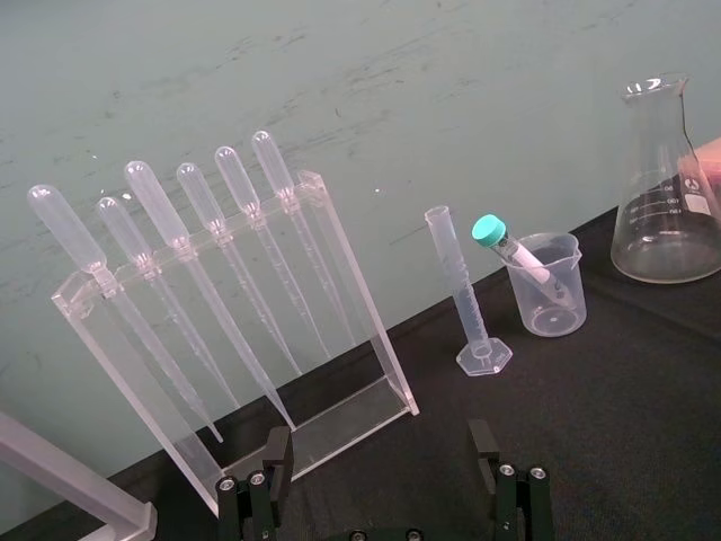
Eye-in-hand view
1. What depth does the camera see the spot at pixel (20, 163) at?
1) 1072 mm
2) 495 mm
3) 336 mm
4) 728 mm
2
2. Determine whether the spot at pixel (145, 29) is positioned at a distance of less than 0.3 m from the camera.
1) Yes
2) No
2
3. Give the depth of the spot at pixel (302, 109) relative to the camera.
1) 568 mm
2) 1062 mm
1
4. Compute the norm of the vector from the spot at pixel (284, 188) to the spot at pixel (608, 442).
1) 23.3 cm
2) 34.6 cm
1
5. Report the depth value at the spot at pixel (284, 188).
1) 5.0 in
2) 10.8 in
2
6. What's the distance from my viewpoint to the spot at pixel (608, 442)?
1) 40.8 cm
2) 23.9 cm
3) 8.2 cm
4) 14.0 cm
2
